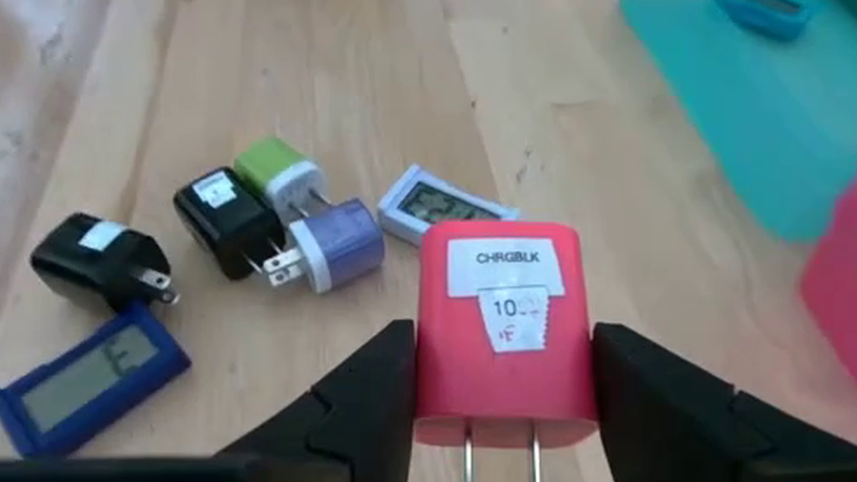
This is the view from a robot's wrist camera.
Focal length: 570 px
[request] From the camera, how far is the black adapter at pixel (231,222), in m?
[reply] 0.242 metres
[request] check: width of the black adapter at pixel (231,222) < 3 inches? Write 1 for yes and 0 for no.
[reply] 1
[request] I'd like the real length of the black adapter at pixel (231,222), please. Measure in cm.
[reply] 4.7 centimetres
